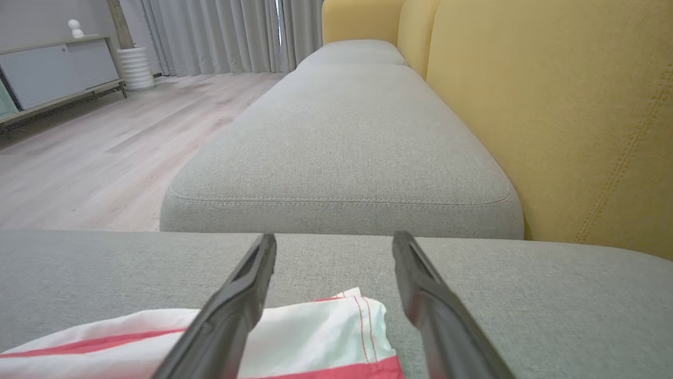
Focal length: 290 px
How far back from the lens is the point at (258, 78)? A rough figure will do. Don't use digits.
Three hundred ten centimetres.
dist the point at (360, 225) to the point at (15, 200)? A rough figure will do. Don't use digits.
One hundred fifty-three centimetres.
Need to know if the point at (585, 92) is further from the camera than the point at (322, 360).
Yes.
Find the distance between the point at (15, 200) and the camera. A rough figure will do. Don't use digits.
One hundred eleven centimetres.
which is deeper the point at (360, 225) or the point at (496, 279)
The point at (360, 225).
